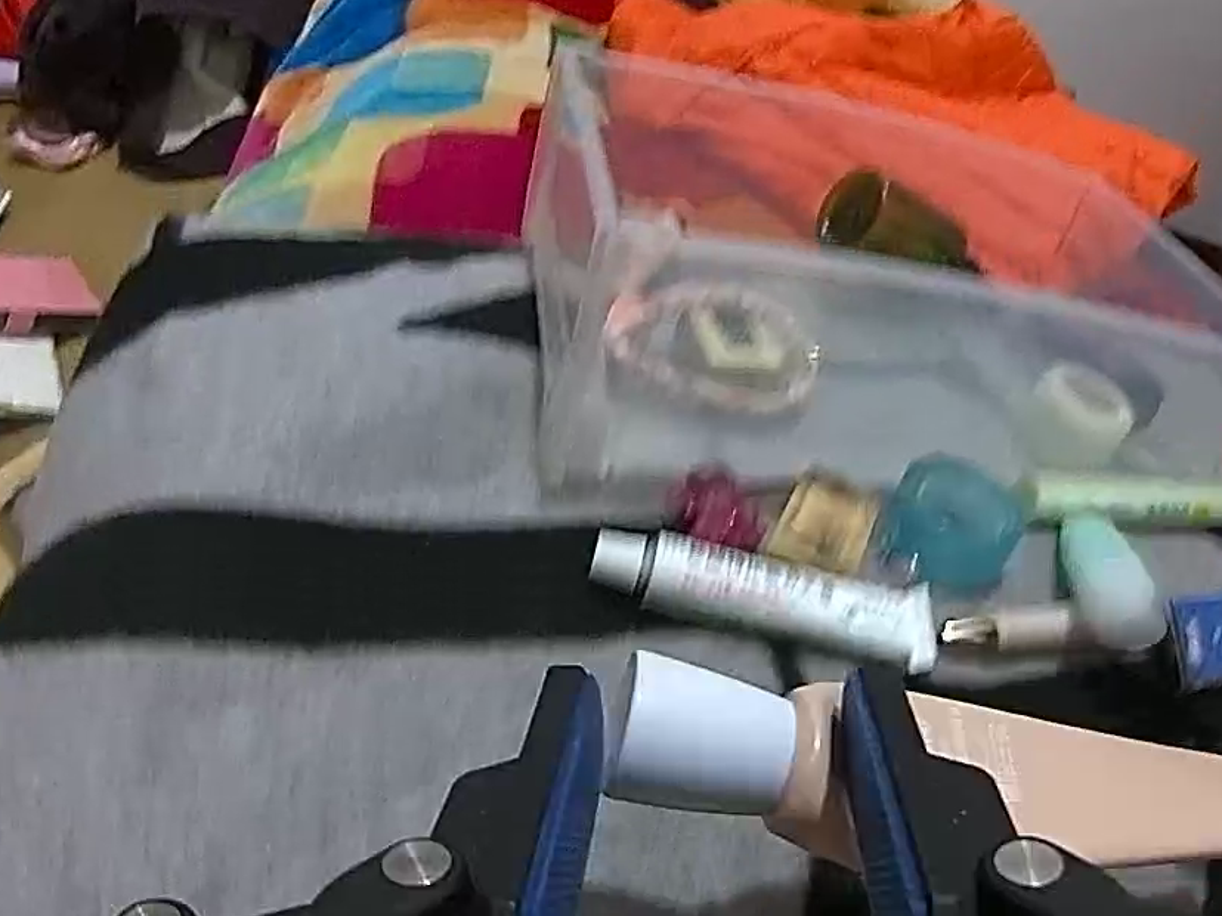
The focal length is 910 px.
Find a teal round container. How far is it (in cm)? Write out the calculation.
Pixel: (953, 516)
Endpoints: (890, 493), (1010, 560)
Span in the image = √((1010 - 890)² + (560 - 493)²) = 137 px
Actual span ≈ 3.9 cm
Distance = focal length · actual span / span in the image = 910 · 3.9 / 137 = 25.9 cm
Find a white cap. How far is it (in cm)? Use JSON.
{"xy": [698, 732], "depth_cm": 11.2}
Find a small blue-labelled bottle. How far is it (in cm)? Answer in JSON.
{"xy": [1221, 631], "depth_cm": 24.2}
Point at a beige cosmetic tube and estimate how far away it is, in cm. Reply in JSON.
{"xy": [1097, 788], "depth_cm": 13.1}
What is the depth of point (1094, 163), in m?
0.655
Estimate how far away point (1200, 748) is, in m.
0.222
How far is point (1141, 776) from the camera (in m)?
0.138
